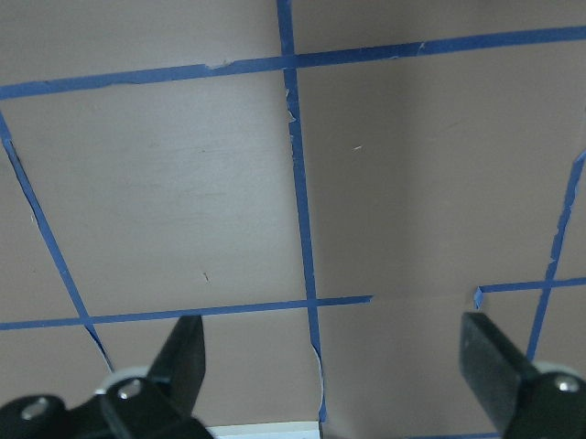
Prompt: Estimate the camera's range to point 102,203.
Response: The camera is 38.0 cm from point 102,203.

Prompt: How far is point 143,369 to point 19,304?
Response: About 14.6 cm.

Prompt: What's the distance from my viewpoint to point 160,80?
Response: Estimated at 32.8 cm.

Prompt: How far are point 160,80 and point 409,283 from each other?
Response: About 29.5 cm apart.

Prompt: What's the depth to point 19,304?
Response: Somewhere near 43.9 cm.

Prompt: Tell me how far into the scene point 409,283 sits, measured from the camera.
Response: 43.0 cm or so.

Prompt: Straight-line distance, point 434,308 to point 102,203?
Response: About 34.0 cm, straight-line.

